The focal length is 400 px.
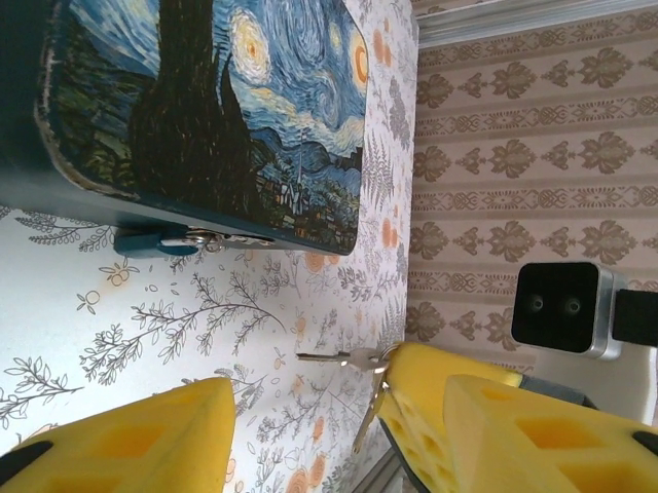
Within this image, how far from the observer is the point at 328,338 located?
37.8 centimetres

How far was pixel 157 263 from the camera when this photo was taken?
0.193m

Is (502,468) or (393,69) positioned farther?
(393,69)

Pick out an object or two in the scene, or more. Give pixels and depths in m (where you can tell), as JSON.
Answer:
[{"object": "swirl-painted box", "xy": [206, 103], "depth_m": 0.115}, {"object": "metal latch", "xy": [207, 240], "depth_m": 0.162}, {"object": "tiny blue padlock", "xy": [154, 243], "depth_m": 0.161}, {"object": "slim silver key", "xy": [331, 357]}]

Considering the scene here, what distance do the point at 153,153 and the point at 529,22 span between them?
2.539ft

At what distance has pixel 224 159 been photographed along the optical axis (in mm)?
123

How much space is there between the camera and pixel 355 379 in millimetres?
444

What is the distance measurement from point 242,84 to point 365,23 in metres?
0.389

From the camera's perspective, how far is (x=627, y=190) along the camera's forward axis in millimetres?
595

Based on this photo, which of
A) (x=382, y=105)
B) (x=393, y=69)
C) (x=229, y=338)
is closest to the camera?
(x=229, y=338)

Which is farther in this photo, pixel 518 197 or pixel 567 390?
pixel 518 197

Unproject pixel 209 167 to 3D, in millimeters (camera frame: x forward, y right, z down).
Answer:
(117, -36, -23)

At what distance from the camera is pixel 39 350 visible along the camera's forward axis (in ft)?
0.473

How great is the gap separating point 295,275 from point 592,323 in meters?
0.206

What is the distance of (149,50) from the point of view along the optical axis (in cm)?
9.7

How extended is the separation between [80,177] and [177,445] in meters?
0.057

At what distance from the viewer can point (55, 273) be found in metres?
0.149

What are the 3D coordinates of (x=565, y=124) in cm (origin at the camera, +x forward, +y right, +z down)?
(64.3, 37.8, -19.8)
